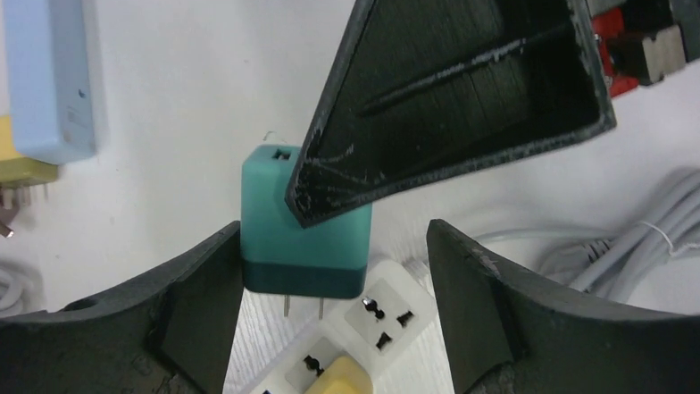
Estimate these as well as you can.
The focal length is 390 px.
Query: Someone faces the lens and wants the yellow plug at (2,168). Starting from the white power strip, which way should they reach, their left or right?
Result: Right
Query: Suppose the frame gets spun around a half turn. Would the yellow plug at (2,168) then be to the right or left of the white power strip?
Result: Right
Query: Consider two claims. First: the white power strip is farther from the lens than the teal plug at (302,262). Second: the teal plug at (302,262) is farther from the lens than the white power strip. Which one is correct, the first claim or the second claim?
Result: The first claim
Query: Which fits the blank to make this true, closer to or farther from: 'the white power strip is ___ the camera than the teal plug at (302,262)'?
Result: Farther from
